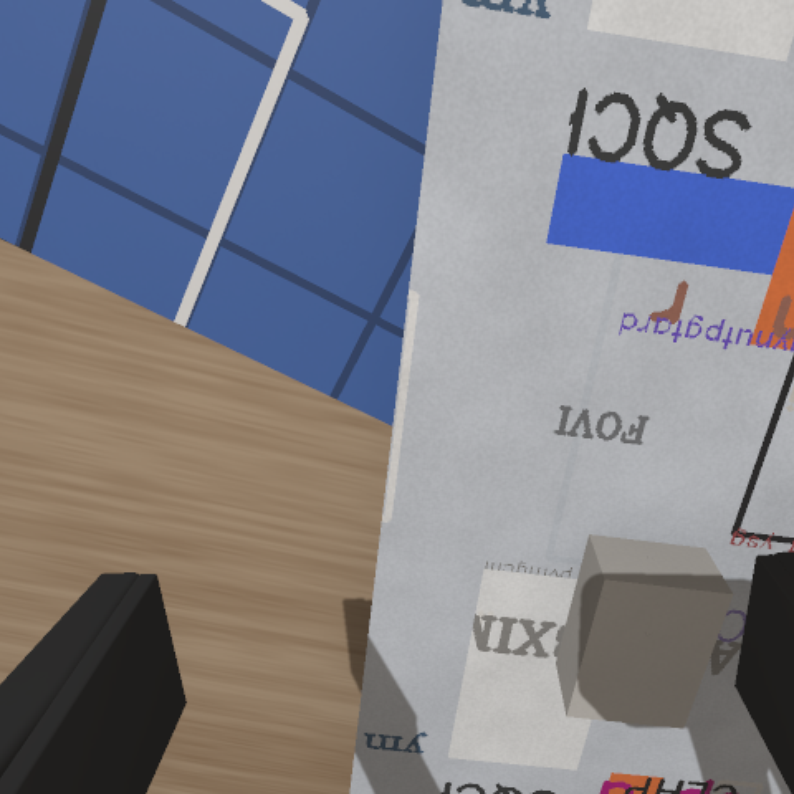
**Question:** Quick one: in the hand's frame, is the book up or down from the tool line, and how far in cm?
**Answer:** Looks like 2.4 cm up.

**Question:** Quick one: in the hand's frame, is the block up or down from the tool line, and how far in cm?
**Answer:** Looks like 2.5 cm down.

**Question:** Quick one: in the hand's frame, is the point at x=153, y=295 up or down from the tool line, and how far in cm?
**Answer:** Looks like 3.4 cm up.

**Question:** Quick one: in the hand's frame, is the point at x=10, y=242 up or down from the tool line, and how far in cm?
**Answer:** Looks like 4.5 cm up.

**Question:** Quick one: lateral offset from the jaws to the block in cm?
**Answer:** 3.6 cm to the right or so.

**Question:** Robot, how far forward along the approach axis is the book from your fingertips in cm?
**Answer:** Something like 4.3 cm.

**Question:** How deep is the block relative to the fingertips, in the gripper's pointing direction in cm?
**Answer:** The block is 2.9 cm ahead.

**Question:** Measure the sideways offset of the book from the jaws. Answer in cm.
**Answer:** Looks like 4.1 cm to the right.

